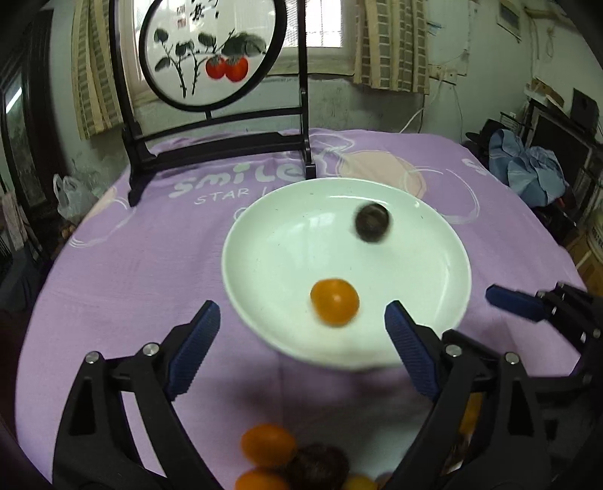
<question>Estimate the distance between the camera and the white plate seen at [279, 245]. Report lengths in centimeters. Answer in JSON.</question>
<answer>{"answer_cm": 25.6}</answer>
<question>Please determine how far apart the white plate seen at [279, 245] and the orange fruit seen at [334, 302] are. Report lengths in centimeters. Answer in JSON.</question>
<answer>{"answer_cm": 10.6}</answer>
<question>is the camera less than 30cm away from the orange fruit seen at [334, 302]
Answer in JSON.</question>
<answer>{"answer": true}</answer>
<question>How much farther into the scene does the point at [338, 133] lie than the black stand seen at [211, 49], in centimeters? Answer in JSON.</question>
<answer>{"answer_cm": 23.6}</answer>
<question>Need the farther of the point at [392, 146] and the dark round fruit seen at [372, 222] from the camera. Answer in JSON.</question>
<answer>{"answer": "point at [392, 146]"}</answer>
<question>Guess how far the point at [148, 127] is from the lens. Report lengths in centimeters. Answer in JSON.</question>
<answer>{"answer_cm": 81.6}</answer>
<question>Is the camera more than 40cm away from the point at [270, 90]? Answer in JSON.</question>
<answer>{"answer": true}</answer>
